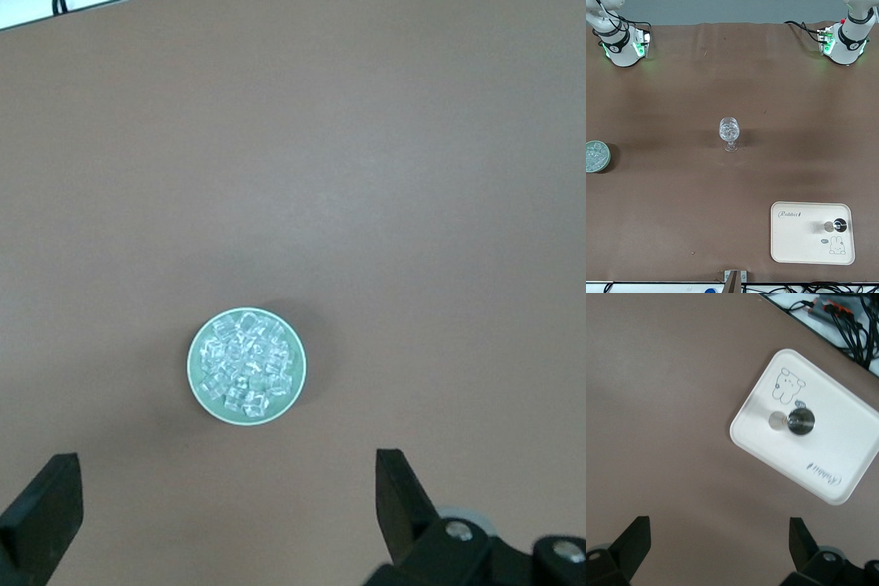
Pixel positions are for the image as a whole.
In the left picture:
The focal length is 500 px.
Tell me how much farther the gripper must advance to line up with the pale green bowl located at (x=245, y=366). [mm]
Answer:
410 millimeters
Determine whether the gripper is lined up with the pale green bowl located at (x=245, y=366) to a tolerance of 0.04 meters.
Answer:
no
